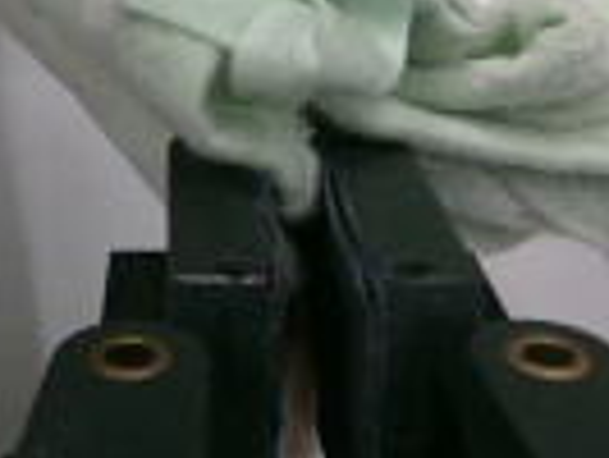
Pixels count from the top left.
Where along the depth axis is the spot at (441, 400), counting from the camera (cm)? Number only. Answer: 7.8
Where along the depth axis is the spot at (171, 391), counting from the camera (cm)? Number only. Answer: 6.8
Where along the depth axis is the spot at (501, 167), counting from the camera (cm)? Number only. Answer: 9.8
